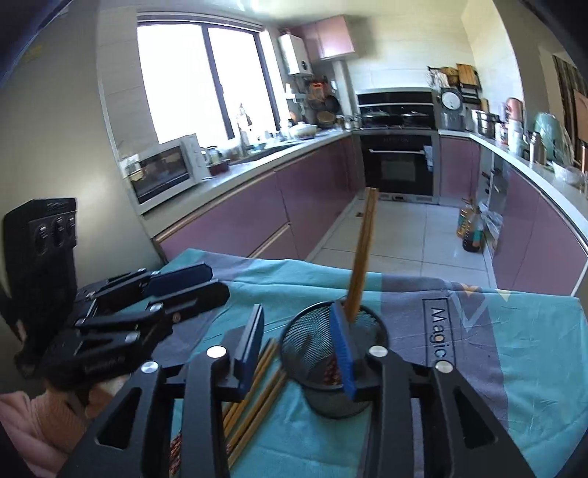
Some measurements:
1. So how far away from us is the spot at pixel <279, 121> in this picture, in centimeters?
212.6cm
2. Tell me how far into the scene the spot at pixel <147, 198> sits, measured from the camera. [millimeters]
760mm
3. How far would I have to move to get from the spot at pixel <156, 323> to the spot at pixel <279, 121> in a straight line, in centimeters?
251.4cm
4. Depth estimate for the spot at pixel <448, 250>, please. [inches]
56.1in
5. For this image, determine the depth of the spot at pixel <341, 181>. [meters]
1.975m
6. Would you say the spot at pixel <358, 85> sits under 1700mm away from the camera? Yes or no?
no
